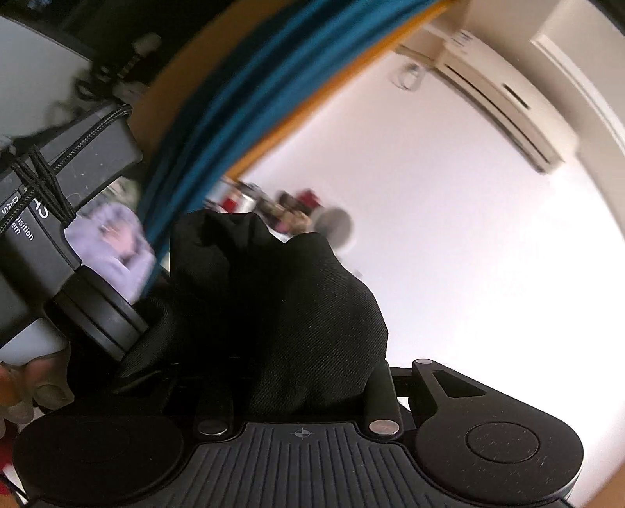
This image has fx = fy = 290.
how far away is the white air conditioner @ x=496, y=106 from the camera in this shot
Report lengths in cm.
94.7 cm
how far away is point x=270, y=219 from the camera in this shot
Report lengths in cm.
106.1 cm
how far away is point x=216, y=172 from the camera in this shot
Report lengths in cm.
66.7 cm
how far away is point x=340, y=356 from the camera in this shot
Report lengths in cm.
8.1 cm
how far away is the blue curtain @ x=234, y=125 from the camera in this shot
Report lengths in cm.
62.1 cm
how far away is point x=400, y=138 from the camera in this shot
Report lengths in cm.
109.3 cm
